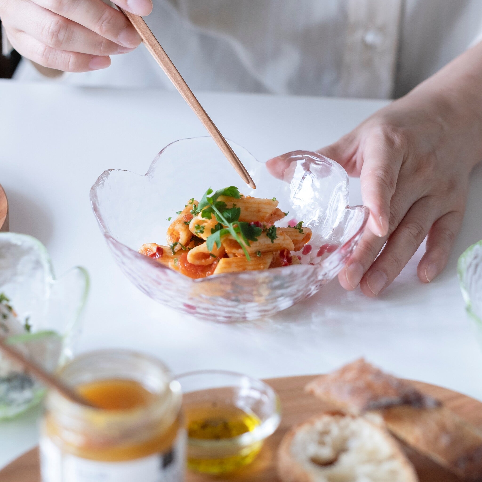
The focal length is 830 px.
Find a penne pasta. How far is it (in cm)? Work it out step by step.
Location: (230, 234)
Endpoints: (140, 247), (311, 230)
Size in the image = √((311 − 140)² + (247 − 230)²) = 172 px
True size ≈ 9.9 cm
Depth = focal length × true size / size in the image = 830 × 9.9 / 172 = 47.8 cm
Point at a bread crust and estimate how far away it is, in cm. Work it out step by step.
Location: (366, 389)
Endpoints: (309, 383), (438, 402)
Size in the image = √((438 − 309)² + (402 − 383)²) = 130 px
True size ≈ 5.9 cm
Depth = focal length × true size / size in the image = 830 × 5.9 / 130 = 37.7 cm
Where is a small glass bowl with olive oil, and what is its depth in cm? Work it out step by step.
Location: (226, 419)
Endpoints: (216, 474), (235, 373)
Size in the image = √((235 − 216)² + (474 − 373)²) = 103 px
True size ≈ 4.7 cm
Depth = focal length × true size / size in the image = 830 × 4.7 / 103 = 37.9 cm
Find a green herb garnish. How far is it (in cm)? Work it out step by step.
Location: (226, 219)
Endpoints: (206, 191), (250, 259)
Size in the image = √((250 − 206)² + (259 − 191)²) = 81 px
True size ≈ 4.6 cm
Depth = focal length × true size / size in the image = 830 × 4.6 / 81 = 47.1 cm
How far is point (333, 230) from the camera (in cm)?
52.5
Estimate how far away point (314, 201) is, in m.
0.549
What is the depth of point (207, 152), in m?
0.573
